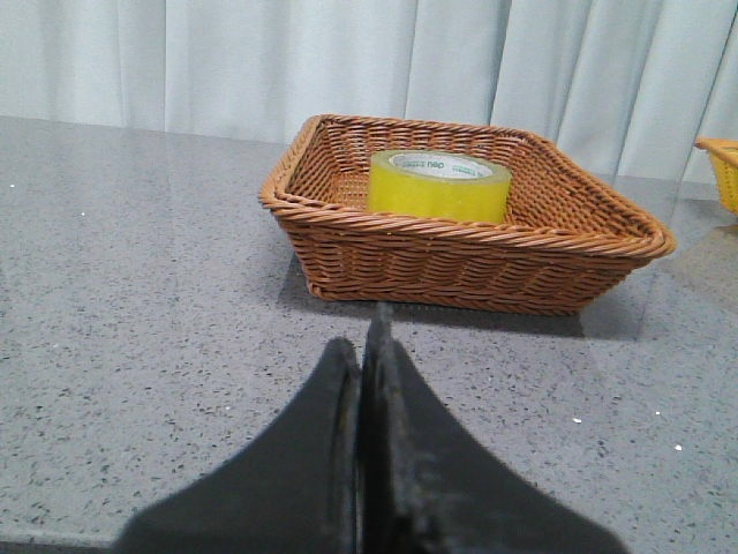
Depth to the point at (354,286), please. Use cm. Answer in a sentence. The z-distance from the camera to the point at (354,286) is 34.2 cm.
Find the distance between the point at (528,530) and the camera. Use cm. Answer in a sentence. Seen from the camera, the point at (528,530) lies at a depth of 5.5 cm.
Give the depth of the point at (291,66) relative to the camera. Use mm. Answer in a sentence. The point at (291,66) is at a depth of 737 mm.
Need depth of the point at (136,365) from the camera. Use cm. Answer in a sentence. The depth of the point at (136,365) is 27.2 cm.
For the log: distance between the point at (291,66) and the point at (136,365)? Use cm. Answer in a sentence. The 3D distance between the point at (291,66) and the point at (136,365) comes to 55.1 cm.
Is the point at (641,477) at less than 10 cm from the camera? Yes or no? No.
